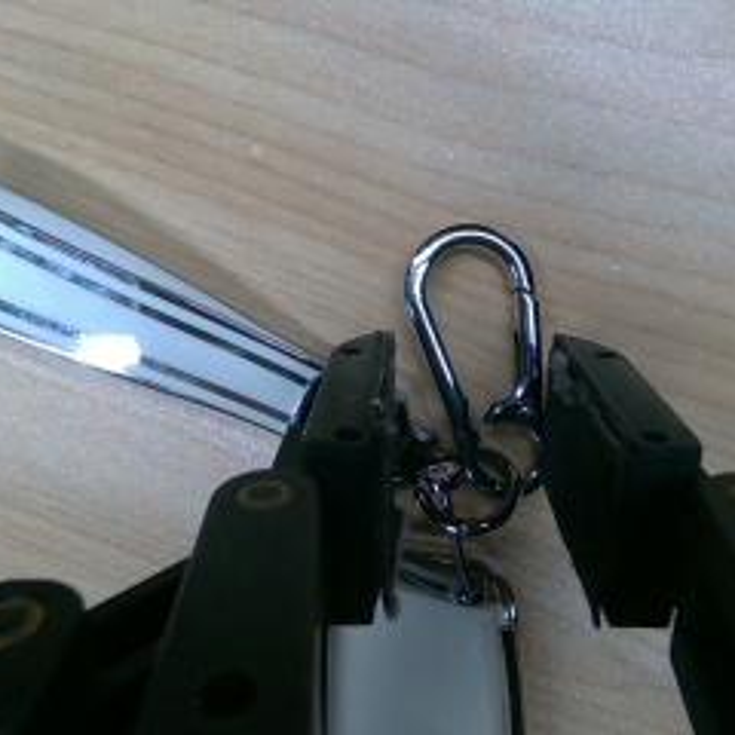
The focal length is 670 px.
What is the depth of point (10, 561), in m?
0.123
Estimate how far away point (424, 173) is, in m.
0.111
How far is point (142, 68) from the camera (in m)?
0.111
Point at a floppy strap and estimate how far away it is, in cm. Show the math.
Pixel: (59, 289)
Edges: (59, 352), (110, 241)
Apparent span = sqrt((110 - 59)**2 + (352 - 241)**2) = 122 px
Physical span ~ 1.9 cm
Distance = focal length * physical span / apparent span = 670 * 1.9 / 122 = 10.4 cm
